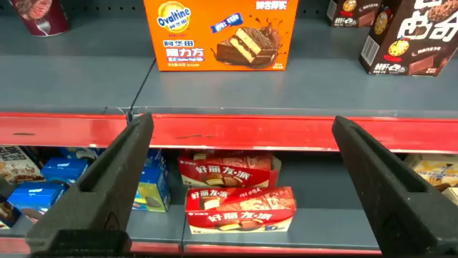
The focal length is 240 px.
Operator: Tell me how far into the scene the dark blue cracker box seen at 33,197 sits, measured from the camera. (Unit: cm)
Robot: Somewhere near 49.5 centimetres.
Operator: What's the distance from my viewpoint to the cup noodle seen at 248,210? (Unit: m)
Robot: Maybe 0.496 metres.
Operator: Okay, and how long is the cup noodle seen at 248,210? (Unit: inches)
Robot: Roughly 9.2 inches at its longest.
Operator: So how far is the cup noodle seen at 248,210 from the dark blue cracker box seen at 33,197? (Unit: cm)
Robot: Somewhere around 45.6 centimetres.
